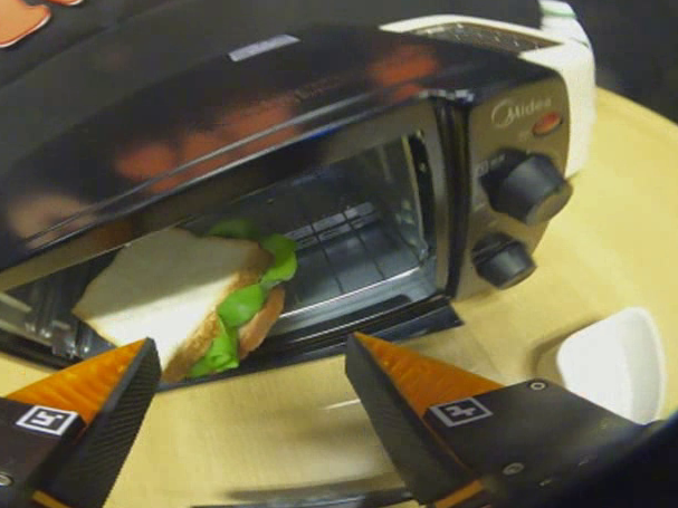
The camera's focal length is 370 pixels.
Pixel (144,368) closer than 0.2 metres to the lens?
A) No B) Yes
B) Yes
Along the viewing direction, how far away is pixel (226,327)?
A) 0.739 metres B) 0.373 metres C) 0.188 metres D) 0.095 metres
C) 0.188 metres
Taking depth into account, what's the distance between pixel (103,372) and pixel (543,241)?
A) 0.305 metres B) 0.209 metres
A) 0.305 metres
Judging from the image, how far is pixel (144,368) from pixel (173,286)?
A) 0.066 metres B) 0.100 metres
B) 0.100 metres
